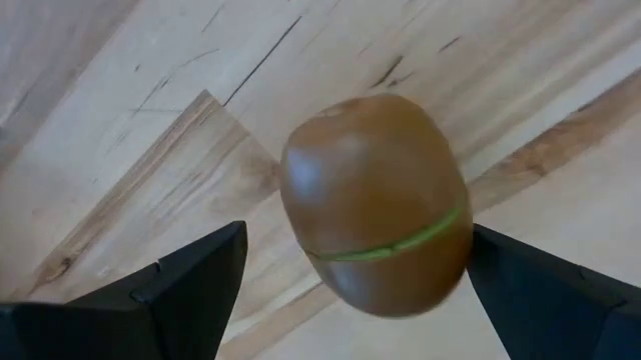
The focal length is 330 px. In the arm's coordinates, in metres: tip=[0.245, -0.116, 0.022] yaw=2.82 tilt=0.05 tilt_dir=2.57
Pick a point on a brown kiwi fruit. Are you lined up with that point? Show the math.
Brown kiwi fruit: pixel (376, 204)
Spot straight below the gripper: (352, 239)
Gap right in the image ~ 0.002 m
Gap up in the image ~ 0.022 m
Image right, in the arm's axes = (cos(yaw), sin(yaw)) = (cos(2.82), sin(2.82)) = (-0.949, 0.316)
Image up, in the arm's axes = (-sin(yaw), cos(yaw)) = (-0.316, -0.949)
Move = gap right * image right + gap up * image up = 0.002 * (-0.949, 0.316) + 0.022 * (-0.316, -0.949) = (-0.009, -0.020) m
New position = tip + move = (0.245, -0.116) + (-0.009, -0.020) = (0.236, -0.136) m
Distance to move = sqrt((-0.009)**2 + (-0.020)**2) = 0.022 m
Lined up (within 0.02 m)? 0.022 >= 0.02, so no
